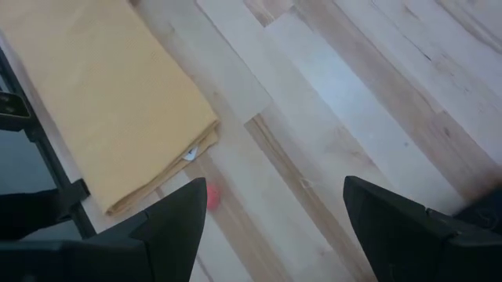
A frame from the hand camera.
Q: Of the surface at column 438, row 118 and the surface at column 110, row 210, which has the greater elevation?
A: the surface at column 110, row 210
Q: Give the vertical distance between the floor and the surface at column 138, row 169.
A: approx. 0.018 m
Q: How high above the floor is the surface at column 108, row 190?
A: approx. 0.022 m
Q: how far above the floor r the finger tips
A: approx. 0.173 m
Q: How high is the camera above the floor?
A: approx. 0.284 m
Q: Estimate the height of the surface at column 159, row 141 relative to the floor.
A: approx. 0.016 m
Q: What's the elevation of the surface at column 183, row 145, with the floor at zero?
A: approx. 0.018 m
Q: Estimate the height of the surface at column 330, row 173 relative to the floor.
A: approx. 0.000 m
